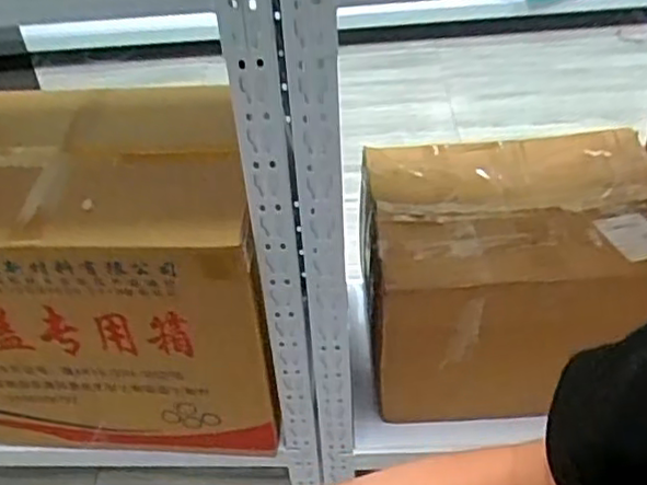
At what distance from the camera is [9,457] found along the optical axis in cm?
125.6

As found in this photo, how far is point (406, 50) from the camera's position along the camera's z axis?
103.35 inches

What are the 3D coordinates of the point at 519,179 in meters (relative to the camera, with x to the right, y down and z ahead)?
(0.322, -0.104, 1.194)

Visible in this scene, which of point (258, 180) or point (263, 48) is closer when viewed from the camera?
point (263, 48)

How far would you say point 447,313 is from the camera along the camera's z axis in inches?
40.65

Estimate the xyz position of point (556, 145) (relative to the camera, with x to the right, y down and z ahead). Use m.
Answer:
(0.390, -0.163, 1.222)

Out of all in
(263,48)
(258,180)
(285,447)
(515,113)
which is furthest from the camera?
(515,113)

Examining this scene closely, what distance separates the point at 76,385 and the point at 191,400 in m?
0.185

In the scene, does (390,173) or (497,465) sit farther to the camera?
(390,173)

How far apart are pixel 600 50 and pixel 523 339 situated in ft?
5.359

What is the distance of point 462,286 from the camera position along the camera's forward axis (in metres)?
0.998

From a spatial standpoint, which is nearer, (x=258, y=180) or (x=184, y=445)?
(x=258, y=180)

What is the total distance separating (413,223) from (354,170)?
985 mm

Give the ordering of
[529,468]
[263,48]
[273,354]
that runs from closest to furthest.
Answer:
[529,468] → [263,48] → [273,354]

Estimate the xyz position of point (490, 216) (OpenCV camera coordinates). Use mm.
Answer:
(257, -40, 1112)

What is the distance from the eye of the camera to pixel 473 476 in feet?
1.472

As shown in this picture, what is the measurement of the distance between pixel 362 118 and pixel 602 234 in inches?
53.17

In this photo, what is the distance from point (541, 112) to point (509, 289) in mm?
1337

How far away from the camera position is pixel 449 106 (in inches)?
90.39

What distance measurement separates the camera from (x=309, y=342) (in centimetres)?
99.8

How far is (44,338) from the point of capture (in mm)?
1041

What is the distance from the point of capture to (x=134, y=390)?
1100 millimetres

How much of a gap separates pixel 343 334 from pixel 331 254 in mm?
147
